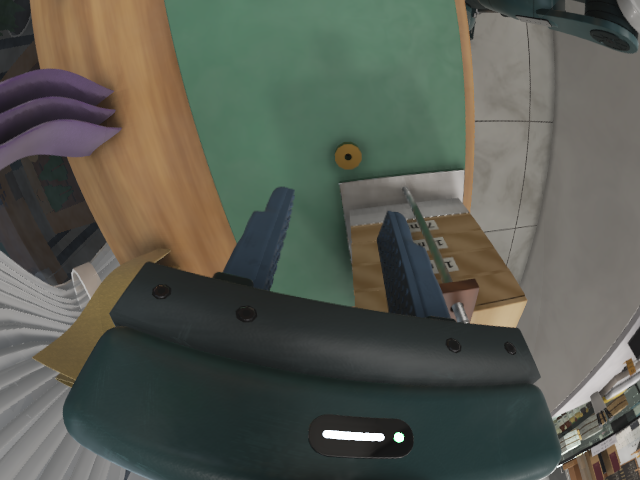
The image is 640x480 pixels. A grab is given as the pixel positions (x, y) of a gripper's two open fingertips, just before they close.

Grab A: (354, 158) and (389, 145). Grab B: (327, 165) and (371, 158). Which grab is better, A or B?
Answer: B

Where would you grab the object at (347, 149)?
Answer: [[326, 155], [369, 150]]

